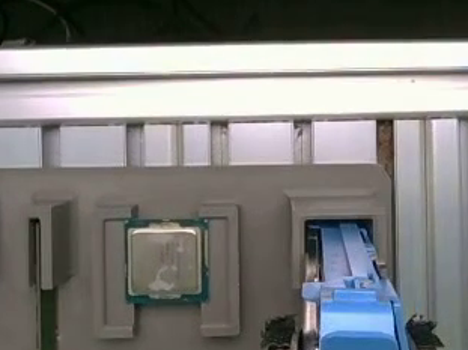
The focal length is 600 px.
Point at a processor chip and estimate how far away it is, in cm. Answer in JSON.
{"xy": [164, 250], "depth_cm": 26.5}
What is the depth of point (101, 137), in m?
0.284
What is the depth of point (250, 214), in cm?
27.8
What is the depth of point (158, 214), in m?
0.274
